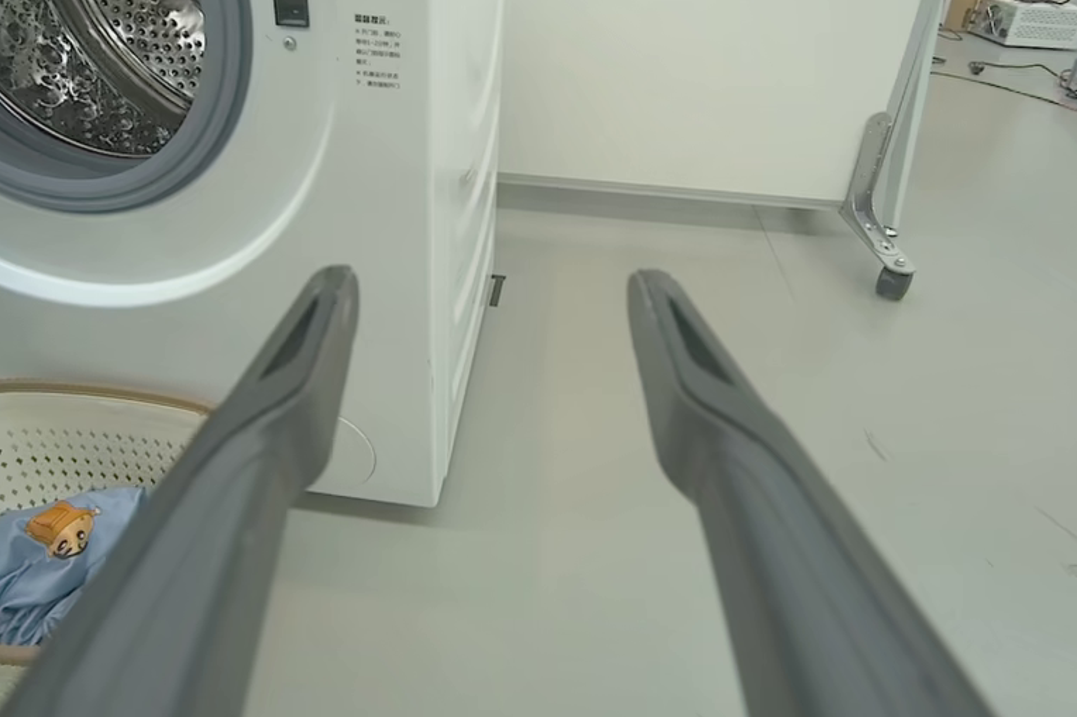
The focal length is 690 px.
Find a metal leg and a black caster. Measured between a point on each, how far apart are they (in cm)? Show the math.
Metal leg: pixel (877, 138), depth: about 102.7 cm
Black caster: pixel (895, 283), depth: about 97.1 cm
Difference in the image plane: about 21.6 cm
Depth difference = 102.7 - 97.1 = 5.6 cm
Straight-line distance = sqrt(difference in the image plane^2 + depth difference^2) = sqrt(21.6^2 + 5.6^2) = 22.3 cm
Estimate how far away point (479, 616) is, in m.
0.568
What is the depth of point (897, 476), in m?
0.702
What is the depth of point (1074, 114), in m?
1.742
